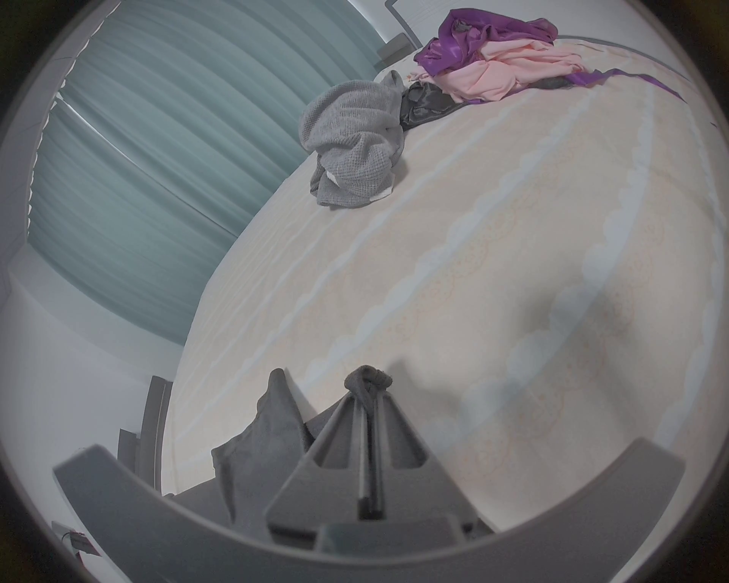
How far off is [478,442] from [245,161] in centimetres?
154.1

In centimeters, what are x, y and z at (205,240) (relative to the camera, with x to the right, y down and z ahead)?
(-119.6, -38.1, 121.1)

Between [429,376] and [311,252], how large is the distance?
0.631 ft

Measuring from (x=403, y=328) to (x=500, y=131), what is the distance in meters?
0.212

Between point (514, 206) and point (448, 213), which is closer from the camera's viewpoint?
point (514, 206)

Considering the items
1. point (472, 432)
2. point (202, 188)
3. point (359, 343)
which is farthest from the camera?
point (202, 188)

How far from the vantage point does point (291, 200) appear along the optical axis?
19.19 inches

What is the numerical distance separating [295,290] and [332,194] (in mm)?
123

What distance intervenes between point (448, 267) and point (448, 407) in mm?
77

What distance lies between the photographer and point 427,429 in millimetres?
78

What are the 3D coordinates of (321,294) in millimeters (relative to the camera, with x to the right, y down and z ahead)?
(-39, 3, 178)

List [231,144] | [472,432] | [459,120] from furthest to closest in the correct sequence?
[231,144] > [459,120] > [472,432]

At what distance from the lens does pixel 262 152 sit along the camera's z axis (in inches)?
39.89

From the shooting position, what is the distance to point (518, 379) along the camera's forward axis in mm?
66

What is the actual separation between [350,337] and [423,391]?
0.062m

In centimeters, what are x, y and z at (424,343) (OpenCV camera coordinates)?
(3.2, 2.8, 10.1)

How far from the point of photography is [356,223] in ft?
0.656

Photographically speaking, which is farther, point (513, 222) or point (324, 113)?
point (324, 113)

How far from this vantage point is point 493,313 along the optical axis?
86 millimetres

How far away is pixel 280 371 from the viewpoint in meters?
0.159

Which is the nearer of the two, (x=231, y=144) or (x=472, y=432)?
(x=472, y=432)

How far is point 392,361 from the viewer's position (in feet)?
0.350

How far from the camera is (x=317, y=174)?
1.017ft
